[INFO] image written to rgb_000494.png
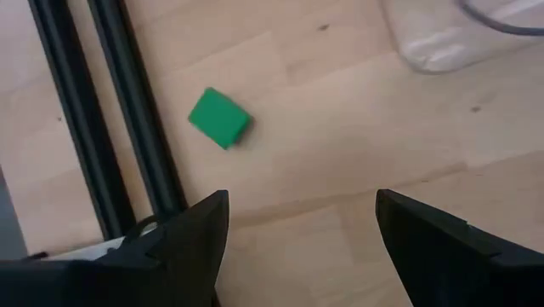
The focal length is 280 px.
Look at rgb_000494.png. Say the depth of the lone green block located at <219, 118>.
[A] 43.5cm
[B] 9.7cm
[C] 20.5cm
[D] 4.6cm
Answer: [C] 20.5cm
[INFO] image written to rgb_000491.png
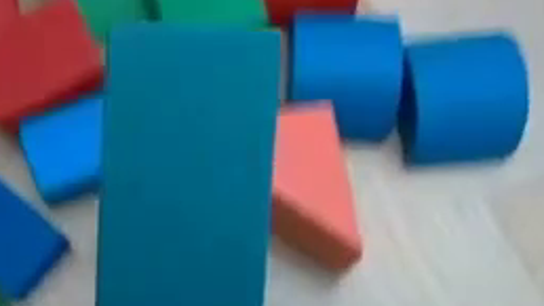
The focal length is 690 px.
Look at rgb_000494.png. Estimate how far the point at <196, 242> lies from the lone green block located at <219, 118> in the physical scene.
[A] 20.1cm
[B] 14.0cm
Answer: [B] 14.0cm
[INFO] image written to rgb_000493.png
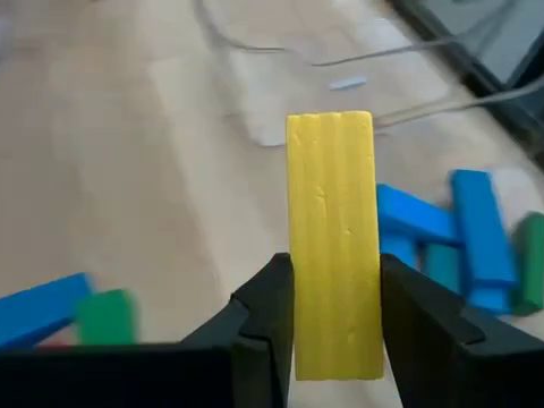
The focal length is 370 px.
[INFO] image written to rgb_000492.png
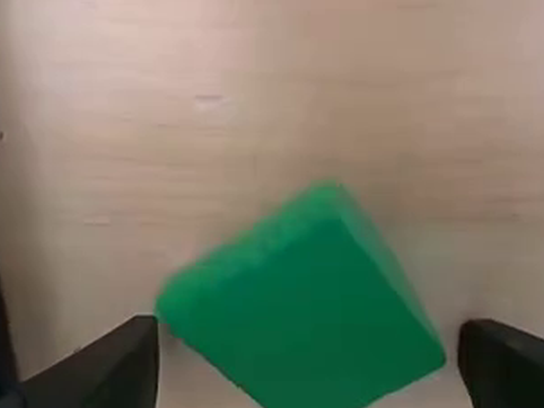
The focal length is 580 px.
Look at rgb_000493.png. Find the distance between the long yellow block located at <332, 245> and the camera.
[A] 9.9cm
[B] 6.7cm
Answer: [A] 9.9cm
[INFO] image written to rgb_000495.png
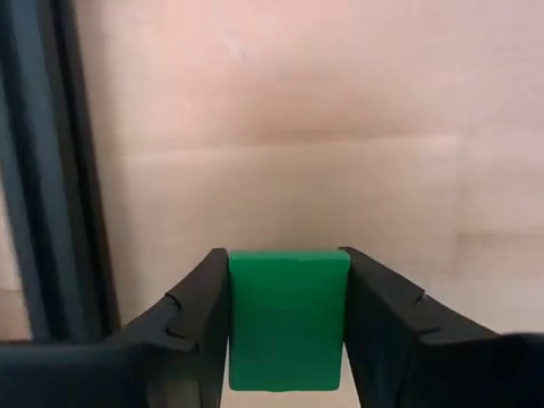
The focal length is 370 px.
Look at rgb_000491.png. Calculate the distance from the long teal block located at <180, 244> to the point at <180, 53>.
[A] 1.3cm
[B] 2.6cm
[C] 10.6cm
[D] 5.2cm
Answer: [B] 2.6cm
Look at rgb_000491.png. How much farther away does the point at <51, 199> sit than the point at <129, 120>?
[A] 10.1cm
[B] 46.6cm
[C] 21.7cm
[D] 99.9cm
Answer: [A] 10.1cm
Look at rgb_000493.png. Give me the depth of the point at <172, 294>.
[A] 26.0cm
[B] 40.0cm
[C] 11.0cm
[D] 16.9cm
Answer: [A] 26.0cm
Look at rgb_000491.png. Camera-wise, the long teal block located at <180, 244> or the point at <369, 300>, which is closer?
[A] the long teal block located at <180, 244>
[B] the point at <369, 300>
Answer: [A] the long teal block located at <180, 244>
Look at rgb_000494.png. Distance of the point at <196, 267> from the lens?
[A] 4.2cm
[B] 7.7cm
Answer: [B] 7.7cm
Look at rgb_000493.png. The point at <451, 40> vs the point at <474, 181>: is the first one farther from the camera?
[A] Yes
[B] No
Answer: [A] Yes
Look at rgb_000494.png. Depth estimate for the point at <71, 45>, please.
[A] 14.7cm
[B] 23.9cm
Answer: [B] 23.9cm
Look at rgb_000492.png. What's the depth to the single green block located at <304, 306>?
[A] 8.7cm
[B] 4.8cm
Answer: [A] 8.7cm
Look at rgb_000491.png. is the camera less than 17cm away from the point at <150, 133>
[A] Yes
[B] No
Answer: [A] Yes
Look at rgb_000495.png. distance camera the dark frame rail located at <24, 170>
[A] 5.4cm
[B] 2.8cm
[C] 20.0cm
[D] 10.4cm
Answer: [D] 10.4cm
